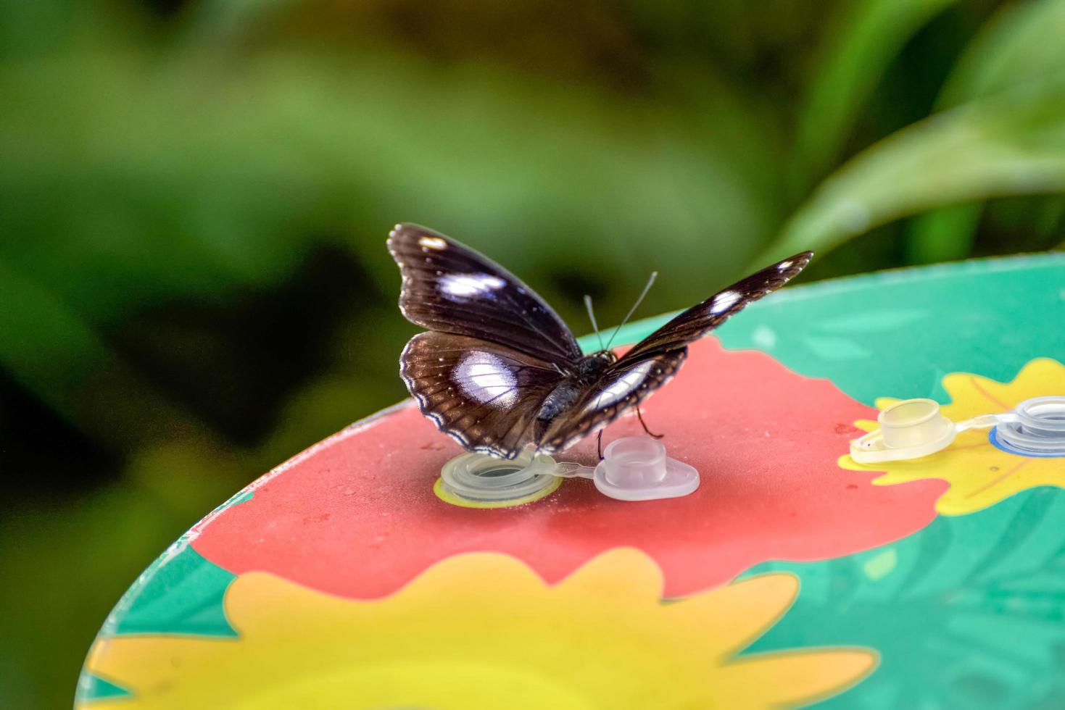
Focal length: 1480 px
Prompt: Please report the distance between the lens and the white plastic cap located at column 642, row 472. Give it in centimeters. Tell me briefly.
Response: Maybe 28.7 centimetres.

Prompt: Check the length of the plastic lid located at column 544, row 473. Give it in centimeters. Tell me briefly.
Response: About 5.0 centimetres.

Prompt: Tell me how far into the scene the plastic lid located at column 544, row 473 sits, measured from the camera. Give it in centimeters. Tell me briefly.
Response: I'd estimate 29.7 centimetres.

